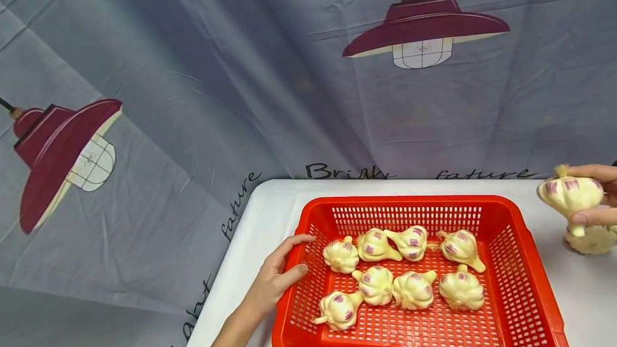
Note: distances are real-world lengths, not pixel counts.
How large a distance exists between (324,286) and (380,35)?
1.463ft

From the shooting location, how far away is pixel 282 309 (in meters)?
0.45

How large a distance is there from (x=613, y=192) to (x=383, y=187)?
0.37 m

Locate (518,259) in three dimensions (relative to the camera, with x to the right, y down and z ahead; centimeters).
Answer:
(30.0, 13.6, 42.3)

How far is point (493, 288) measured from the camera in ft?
1.54

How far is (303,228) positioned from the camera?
20.86 inches

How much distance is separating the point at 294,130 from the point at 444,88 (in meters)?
0.28

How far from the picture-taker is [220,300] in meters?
0.59

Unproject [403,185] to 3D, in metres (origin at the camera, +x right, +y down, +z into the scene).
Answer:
(0.199, 0.027, 0.635)

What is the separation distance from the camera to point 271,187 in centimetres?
75.5

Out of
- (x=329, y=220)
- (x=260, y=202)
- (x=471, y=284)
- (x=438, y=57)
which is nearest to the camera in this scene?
(x=438, y=57)

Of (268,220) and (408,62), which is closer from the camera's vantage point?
(408,62)

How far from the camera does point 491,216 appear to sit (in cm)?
47.3

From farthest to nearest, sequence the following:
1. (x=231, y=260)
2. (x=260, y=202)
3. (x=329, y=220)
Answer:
(x=260, y=202) > (x=231, y=260) > (x=329, y=220)

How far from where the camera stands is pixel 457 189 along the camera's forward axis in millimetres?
605

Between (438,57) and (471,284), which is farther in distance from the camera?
(471,284)

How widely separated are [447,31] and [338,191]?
1.337 ft

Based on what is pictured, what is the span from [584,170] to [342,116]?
13.38 inches

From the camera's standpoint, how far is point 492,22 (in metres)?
0.34

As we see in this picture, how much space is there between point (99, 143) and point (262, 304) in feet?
1.04

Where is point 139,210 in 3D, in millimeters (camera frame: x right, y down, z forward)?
(-229, 55, 453)

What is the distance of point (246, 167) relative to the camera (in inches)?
28.89

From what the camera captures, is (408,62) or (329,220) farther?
(329,220)
